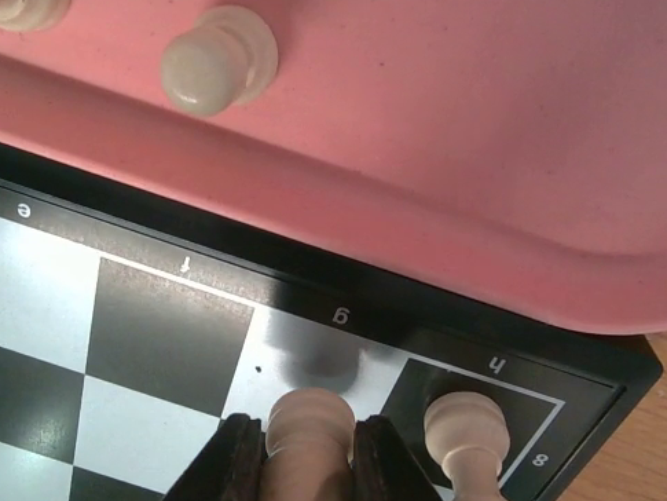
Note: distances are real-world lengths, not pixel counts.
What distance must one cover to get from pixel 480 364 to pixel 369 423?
0.103 ft

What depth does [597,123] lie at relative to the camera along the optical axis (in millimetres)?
97

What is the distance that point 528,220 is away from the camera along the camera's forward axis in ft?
0.350

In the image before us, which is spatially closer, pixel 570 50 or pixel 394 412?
pixel 570 50

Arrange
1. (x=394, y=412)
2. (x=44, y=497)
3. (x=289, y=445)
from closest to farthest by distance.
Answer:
(x=289, y=445) → (x=394, y=412) → (x=44, y=497)

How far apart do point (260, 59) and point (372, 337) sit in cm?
5.5

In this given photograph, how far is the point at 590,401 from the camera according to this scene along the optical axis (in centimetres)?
10.9

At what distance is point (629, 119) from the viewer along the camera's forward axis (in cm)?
9.7

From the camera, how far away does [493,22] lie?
0.091 m

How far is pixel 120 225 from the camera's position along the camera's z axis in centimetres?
9.9

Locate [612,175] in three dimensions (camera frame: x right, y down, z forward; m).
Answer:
(0.051, -0.014, 0.101)

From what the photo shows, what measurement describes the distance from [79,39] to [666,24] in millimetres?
101

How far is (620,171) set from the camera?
0.101 m

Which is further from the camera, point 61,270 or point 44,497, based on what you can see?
point 44,497

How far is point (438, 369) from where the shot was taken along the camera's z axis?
0.108 meters

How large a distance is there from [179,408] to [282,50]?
79 millimetres

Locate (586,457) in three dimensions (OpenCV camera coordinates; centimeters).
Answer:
(5.4, 4.4, 11.6)

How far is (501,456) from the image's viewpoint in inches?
4.08

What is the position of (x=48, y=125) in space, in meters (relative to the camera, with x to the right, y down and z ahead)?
(-0.052, -0.023, 0.095)

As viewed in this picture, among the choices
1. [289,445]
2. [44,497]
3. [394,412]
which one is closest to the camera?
[289,445]

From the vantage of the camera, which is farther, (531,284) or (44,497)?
(44,497)

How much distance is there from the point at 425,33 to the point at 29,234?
0.082 meters

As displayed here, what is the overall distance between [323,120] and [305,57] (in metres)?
0.012
